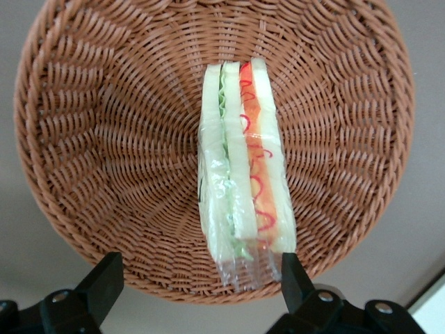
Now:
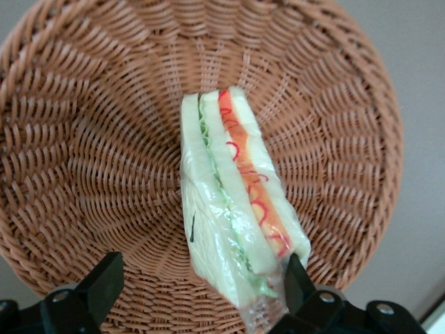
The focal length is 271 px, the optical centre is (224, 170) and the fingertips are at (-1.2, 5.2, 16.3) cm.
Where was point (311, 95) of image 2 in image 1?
[325, 61]
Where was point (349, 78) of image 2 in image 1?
[363, 41]
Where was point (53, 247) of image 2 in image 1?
[85, 206]
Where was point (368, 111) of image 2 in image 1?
[380, 74]
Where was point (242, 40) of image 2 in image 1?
[258, 7]
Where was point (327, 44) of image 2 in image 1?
[342, 7]
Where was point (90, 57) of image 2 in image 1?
[115, 25]
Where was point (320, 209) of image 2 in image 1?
[332, 174]
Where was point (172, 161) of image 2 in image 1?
[192, 126]
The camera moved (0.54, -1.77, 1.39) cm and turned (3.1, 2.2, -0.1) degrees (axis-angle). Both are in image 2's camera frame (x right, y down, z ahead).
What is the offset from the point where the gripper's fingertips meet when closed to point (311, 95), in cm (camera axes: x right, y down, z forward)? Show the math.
Match in image 1: (325, 61)
Lens distortion: small
Without the rotation = (325, 61) rotated by (-3.1, -2.2, 0.1) degrees = (312, 79)
Shift in y = 79 - 95 = -16 px
Pixels from centre = 79 - 170 = -91 px
Depth = (focal length * move down - pixels from centre * move ahead) / shift = (271 * (-1.77) - (-91) * 1.39) / (-16) = (-479.67 - (-126.49)) / (-16) = -353.18 / (-16) = 22.1 cm
Right of the camera = (x - centre x) * depth / focal length = (311 - 224) * 22.1 / 271 = 7.1 cm
Down from the camera = (y - centre y) * depth / focal length = (95 - 170) * 22.1 / 271 = -6.1 cm
From the fingertips = (right, down, depth) - fingertips = (7.1, -6.1, 22.1) - (-1.2, 5.2, 16.3) = (8.3, -11.3, 5.8) cm
If I closed now, would that point be between the fingertips? no
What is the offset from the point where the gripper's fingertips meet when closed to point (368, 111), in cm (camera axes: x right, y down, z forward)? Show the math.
Match in image 1: (380, 74)
Lens distortion: small
Without the rotation = (380, 74) rotated by (-3.1, -2.2, 0.1) degrees = (364, 92)
Shift in y = 92 - 111 = -19 px
Pixels from centre = 92 - 170 = -78 px
Depth = (focal length * move down - pixels from centre * move ahead) / shift = (271 * (-1.77) - (-78) * 1.39) / (-19) = (-479.67 - (-108.42)) / (-19) = -371.25 / (-19) = 19.5 cm
Right of the camera = (x - centre x) * depth / focal length = (368 - 224) * 19.5 / 271 = 10.4 cm
Down from the camera = (y - centre y) * depth / focal length = (111 - 170) * 19.5 / 271 = -4.2 cm
From the fingertips = (right, down, depth) - fingertips = (10.4, -4.2, 19.5) - (-1.2, 5.2, 16.3) = (11.6, -9.4, 3.2) cm
If I closed now, would that point be between the fingertips? no
